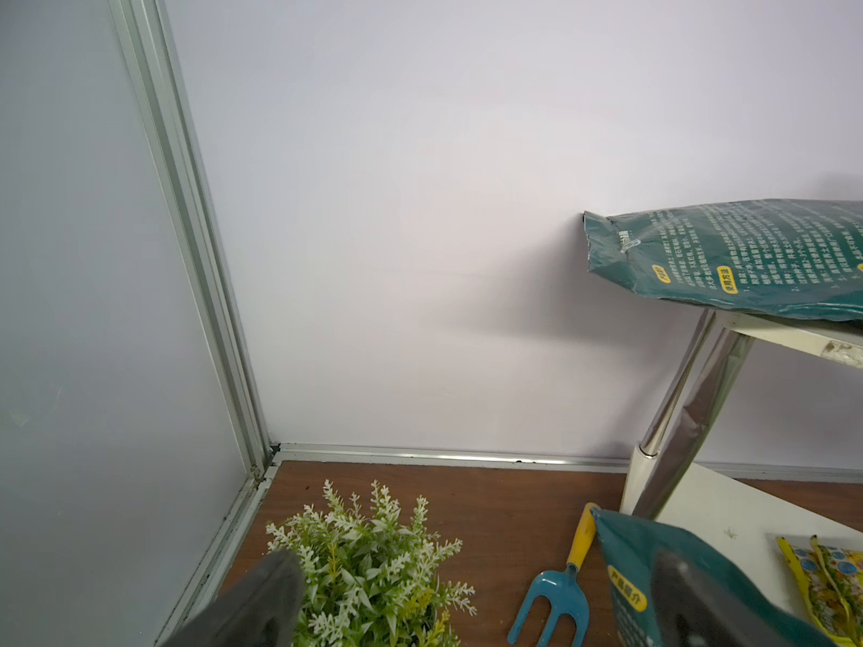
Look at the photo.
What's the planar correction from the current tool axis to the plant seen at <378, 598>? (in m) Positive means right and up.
[-0.062, -0.170]
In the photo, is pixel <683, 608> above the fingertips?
no
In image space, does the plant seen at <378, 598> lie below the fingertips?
yes
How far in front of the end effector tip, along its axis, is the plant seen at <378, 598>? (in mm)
85
